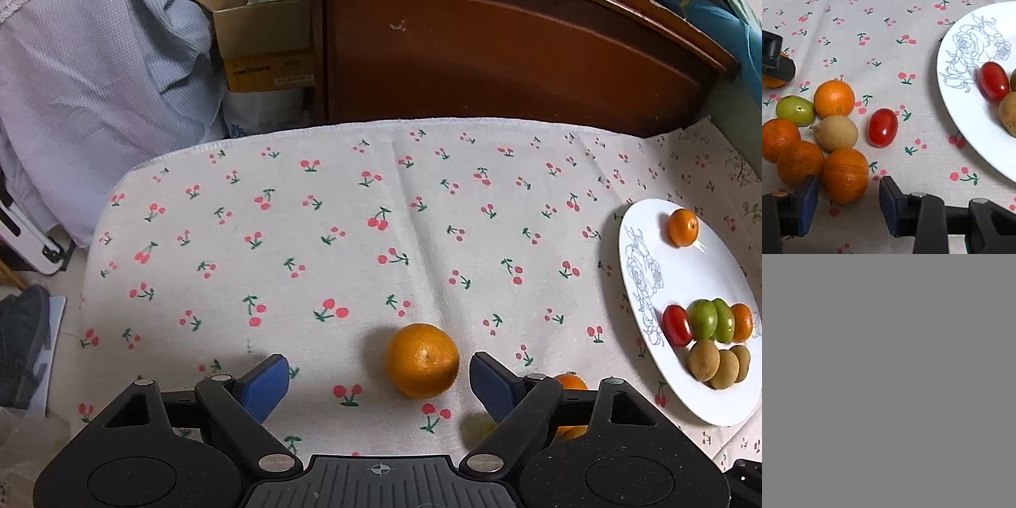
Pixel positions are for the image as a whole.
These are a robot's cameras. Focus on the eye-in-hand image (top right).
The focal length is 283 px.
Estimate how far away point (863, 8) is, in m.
0.29
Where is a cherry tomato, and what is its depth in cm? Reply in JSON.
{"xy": [995, 81], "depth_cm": 17.7}
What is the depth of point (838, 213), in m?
0.17
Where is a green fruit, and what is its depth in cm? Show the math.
Pixel: (796, 110)
Edges: (778, 102), (815, 119)
Apparent span = √((815 - 778)² + (119 - 102)²) = 41 px
Actual span ≈ 3.2 cm
Depth = focal length × actual span / apparent span = 283 × 3.2 / 41 = 22.1 cm
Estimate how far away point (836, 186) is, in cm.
15.8
